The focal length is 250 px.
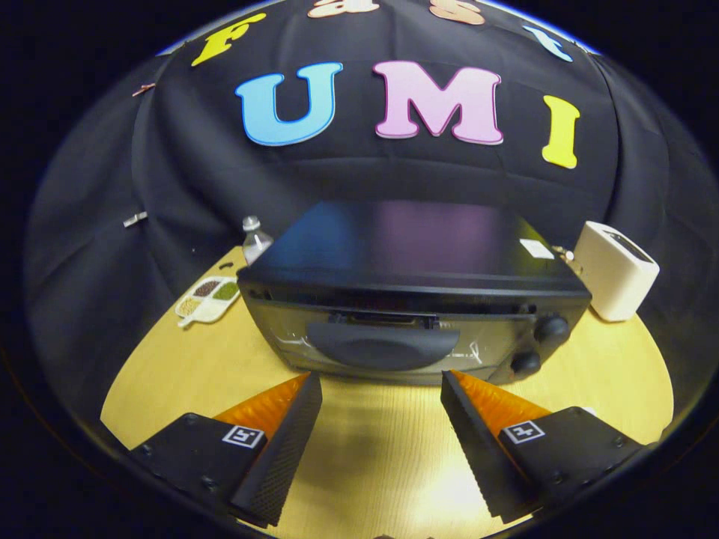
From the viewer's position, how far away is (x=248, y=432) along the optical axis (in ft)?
0.215

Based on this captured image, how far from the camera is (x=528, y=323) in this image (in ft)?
0.521

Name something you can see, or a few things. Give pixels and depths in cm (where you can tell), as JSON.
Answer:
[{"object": "white toaster", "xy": [614, 269]}, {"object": "bottle", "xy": [256, 239], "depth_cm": 38.8}]

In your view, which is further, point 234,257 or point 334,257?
point 234,257

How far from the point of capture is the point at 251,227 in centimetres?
38.4

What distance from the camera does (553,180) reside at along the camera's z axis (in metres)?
0.572

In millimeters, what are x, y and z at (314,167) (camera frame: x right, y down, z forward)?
(-137, -349, 666)

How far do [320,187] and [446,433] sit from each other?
0.732m

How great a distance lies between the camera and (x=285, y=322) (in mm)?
211

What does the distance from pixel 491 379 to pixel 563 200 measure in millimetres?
798

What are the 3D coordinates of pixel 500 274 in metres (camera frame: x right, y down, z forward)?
(0.113, 0.004, 0.174)

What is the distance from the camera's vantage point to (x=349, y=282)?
0.179 m

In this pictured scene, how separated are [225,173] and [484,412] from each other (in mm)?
873

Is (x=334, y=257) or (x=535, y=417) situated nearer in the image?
(x=535, y=417)

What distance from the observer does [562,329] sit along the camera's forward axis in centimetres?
14.1

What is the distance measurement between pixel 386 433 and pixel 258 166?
2.641ft

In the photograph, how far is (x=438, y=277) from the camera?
17.7 cm

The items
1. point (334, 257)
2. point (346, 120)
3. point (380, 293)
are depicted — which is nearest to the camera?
point (380, 293)
